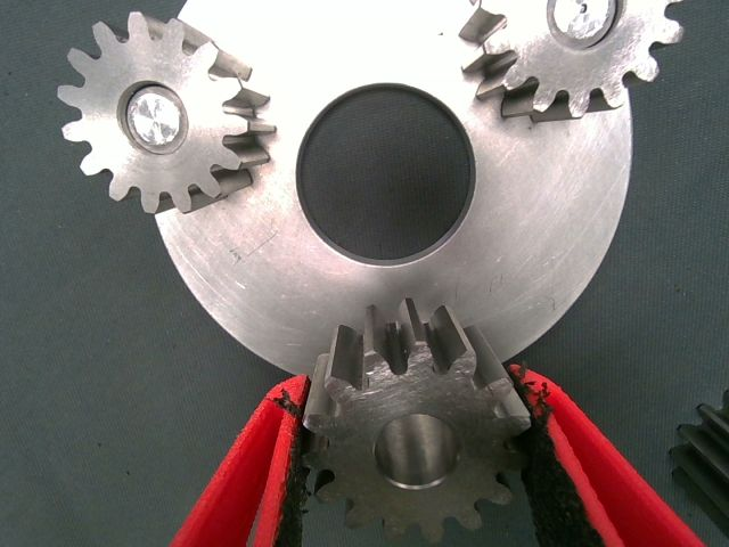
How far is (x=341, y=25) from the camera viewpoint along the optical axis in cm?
11.3

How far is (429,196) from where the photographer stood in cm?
13.0

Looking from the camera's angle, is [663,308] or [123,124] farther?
[663,308]

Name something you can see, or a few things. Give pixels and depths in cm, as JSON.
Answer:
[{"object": "smaller gear", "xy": [411, 439], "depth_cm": 8.3}, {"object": "round silver plate", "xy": [534, 285], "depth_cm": 13.3}]

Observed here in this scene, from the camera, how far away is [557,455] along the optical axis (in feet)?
0.228

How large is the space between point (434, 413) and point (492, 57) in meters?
0.076

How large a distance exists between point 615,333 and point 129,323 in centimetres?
16.2

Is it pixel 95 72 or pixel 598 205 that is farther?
pixel 598 205

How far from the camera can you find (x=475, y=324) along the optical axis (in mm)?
137

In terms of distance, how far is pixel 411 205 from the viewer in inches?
5.15

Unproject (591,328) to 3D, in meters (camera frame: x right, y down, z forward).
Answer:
(0.073, 0.021, 0.144)

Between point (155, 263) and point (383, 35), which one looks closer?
point (383, 35)

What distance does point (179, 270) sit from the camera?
13.2cm

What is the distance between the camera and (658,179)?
0.130 meters

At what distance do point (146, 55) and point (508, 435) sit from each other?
105 mm

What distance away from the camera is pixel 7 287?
142 mm

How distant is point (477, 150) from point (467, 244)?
2.7 cm

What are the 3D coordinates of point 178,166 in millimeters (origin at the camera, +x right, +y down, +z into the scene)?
(-44, -23, 98)
